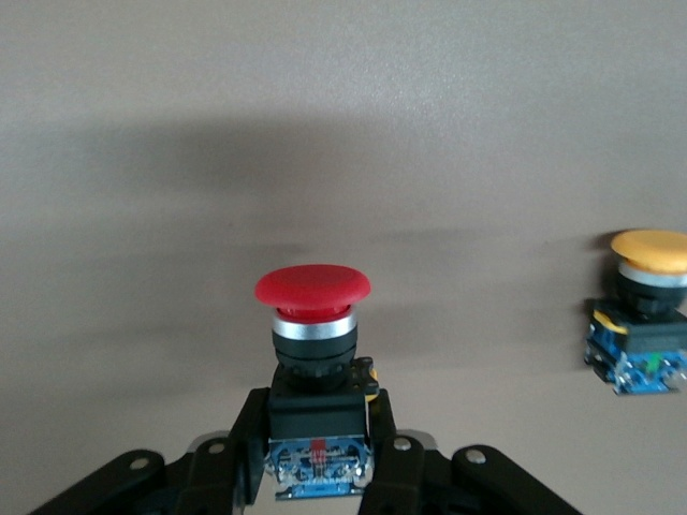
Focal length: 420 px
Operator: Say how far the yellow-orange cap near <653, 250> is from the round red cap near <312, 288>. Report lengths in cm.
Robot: Straight-line distance, the yellow-orange cap near <653, 250> to the round red cap near <312, 288>: 15.7 centimeters.
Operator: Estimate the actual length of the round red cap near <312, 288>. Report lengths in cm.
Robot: Physically, the round red cap near <312, 288> is about 3.6 centimeters in length.
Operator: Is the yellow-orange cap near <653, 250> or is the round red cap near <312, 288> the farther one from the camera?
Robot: Of the yellow-orange cap near <653, 250> and the round red cap near <312, 288>, the one farther from the camera is the yellow-orange cap.
